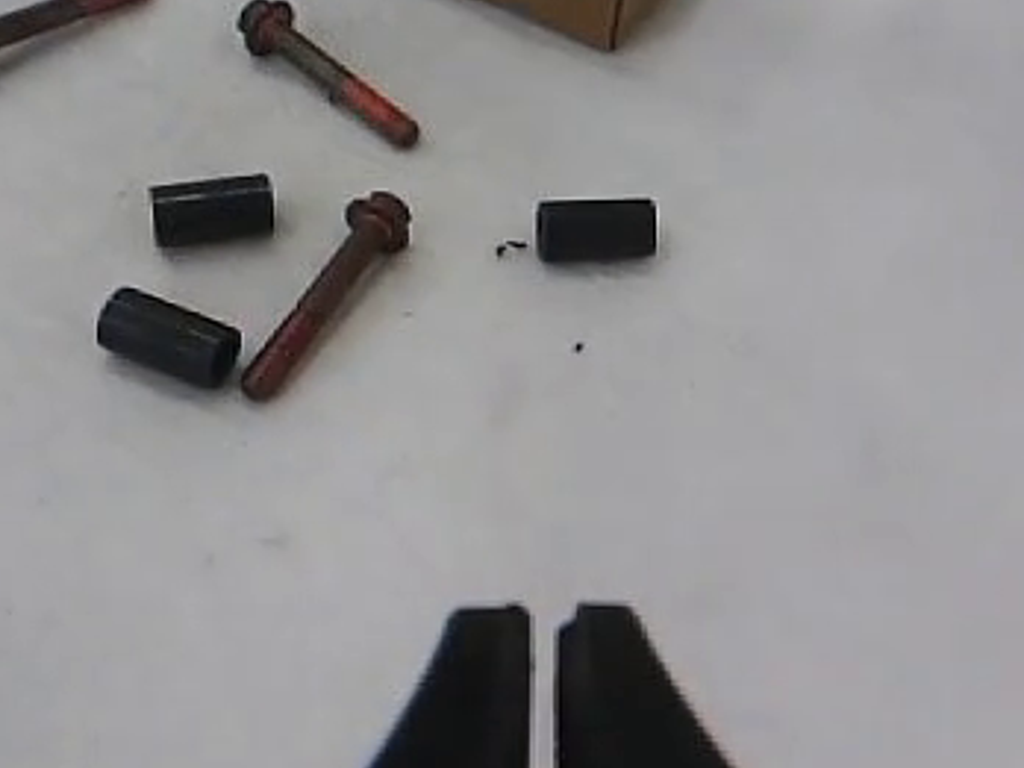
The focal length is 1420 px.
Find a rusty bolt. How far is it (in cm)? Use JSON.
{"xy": [266, 22], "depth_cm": 47.4}
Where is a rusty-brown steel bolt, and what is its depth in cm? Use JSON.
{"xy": [384, 222], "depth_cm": 42.1}
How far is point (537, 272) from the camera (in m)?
0.43
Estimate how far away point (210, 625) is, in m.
0.34
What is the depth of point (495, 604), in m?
0.10
